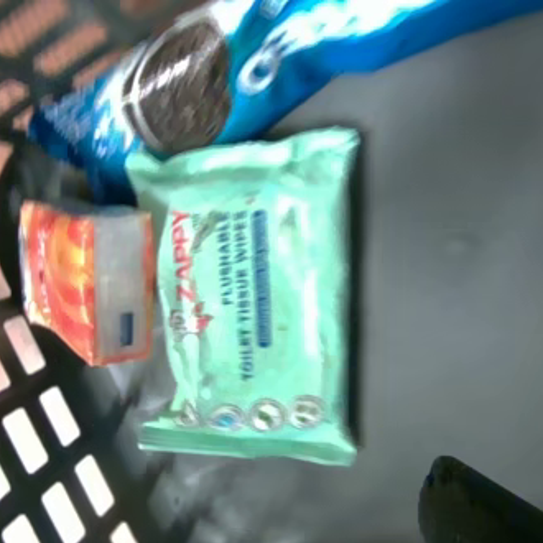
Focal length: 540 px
- left/right shift for the packet at pixel column 252, row 196 (inches; use signs: + is left): -0.7
- TCP delta to the Oreo pack at pixel column 204, row 88 (inches; positive means left and down and forward): [+0.0, -2.2, +4.9]
- the packet at pixel column 252, row 196 camera range (inches): 7.5
